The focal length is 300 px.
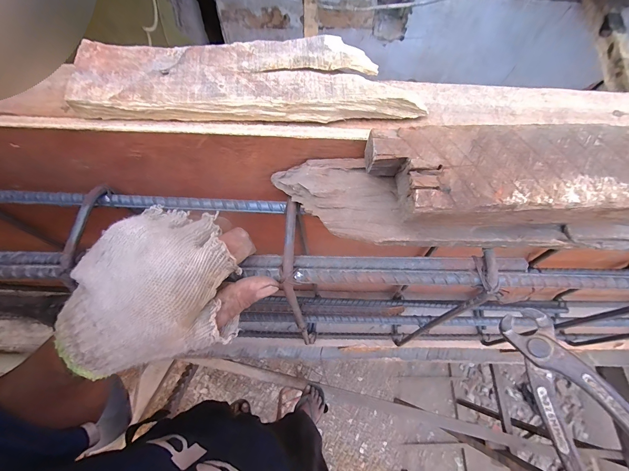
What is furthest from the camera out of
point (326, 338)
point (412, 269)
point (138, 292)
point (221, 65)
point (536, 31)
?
point (536, 31)

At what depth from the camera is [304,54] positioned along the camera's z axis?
0.212 metres

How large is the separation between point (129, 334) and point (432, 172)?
0.718 ft

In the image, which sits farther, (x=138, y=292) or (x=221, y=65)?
(x=221, y=65)

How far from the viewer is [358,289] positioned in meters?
0.572

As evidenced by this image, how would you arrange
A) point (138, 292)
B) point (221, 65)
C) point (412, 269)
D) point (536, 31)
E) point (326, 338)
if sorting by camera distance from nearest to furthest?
point (138, 292) → point (221, 65) → point (412, 269) → point (326, 338) → point (536, 31)

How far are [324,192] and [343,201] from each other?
0.017 m

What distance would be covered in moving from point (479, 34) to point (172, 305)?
1357 mm

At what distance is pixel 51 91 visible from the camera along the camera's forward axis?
222 mm

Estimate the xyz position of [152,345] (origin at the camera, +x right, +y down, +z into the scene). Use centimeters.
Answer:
(-10.6, 7.2, 19.3)

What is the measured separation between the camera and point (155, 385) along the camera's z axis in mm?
1581

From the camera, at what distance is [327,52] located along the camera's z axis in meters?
0.213

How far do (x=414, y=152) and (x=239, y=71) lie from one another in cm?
13.4

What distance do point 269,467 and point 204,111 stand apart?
415 millimetres

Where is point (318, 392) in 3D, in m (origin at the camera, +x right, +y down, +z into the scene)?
(0.016, 0.643, 1.208)

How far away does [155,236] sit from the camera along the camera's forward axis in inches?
7.86

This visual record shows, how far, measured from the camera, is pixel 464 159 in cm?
18.8

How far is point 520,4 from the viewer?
0.984m

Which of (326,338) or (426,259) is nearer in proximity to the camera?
(426,259)

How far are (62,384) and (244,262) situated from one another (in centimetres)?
16.2

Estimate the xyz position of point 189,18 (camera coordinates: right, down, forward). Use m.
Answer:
(-0.455, -0.790, 1.073)

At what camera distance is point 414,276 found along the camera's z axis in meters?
0.237

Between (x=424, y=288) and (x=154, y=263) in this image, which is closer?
(x=154, y=263)
